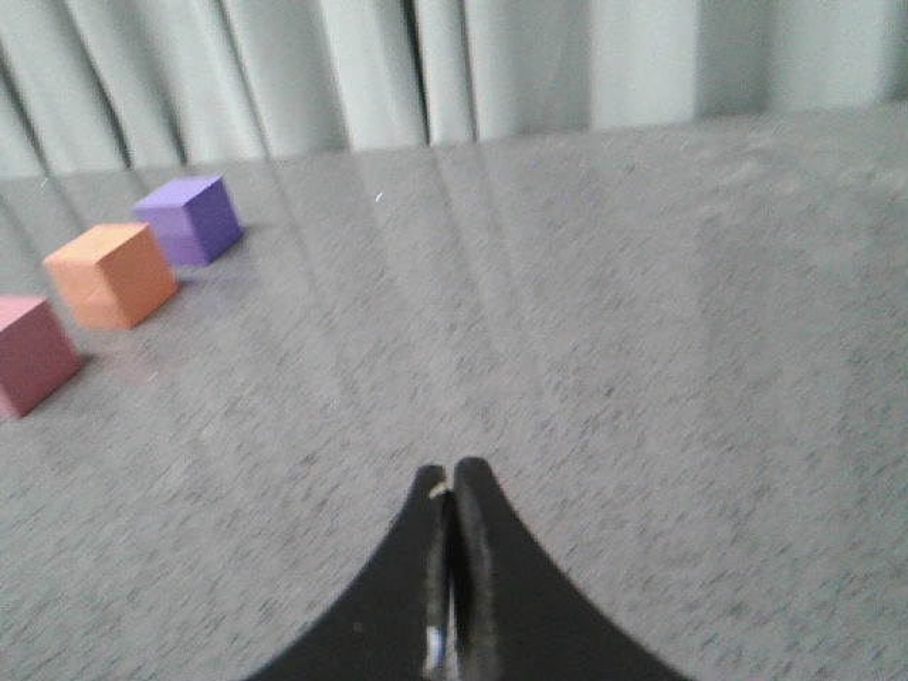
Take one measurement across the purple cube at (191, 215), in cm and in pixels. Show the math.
True size ≈ 8.5 cm
Edge pixels: (168, 183), (219, 254)
Size in the image = √((219 − 168)² + (254 − 183)²) = 87 px
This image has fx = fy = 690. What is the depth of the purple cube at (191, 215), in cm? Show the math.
Depth = focal length × true size ÷ size in the image = 690 × 8.5 ÷ 87 = 67.4 cm
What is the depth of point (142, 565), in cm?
34.0
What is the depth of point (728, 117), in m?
0.65
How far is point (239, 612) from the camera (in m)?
0.30
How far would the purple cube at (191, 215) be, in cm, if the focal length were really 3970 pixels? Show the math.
Depth = focal length × true size ÷ size in the image = 3970 × 8.5 ÷ 87 = 387.9 cm
